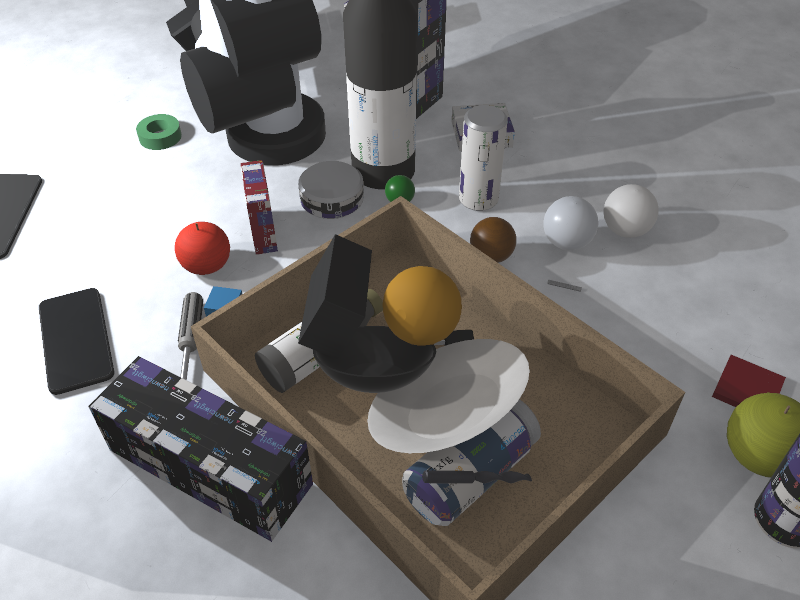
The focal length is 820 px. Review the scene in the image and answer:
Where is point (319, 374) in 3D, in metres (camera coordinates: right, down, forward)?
(-0.088, 0.082, 0.899)

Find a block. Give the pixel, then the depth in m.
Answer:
[336,297], 0.795 m

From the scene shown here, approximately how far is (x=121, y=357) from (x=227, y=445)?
0.786ft

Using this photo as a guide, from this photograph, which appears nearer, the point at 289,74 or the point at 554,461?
the point at 554,461

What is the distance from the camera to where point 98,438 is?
0.85 meters

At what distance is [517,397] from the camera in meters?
0.75

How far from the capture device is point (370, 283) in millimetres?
991

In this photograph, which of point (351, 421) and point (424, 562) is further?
point (351, 421)

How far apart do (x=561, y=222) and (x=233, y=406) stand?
0.45 m

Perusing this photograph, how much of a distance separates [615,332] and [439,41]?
0.51 metres

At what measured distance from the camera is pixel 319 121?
3.804ft

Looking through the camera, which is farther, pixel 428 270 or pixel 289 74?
pixel 289 74

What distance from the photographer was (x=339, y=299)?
795 mm

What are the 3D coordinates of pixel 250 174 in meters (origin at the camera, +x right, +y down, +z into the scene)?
(-0.182, -0.153, 1.002)

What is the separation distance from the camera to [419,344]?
83.6 centimetres

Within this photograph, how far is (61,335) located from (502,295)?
50.1 centimetres

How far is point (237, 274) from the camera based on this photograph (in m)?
1.01

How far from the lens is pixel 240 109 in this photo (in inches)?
41.80
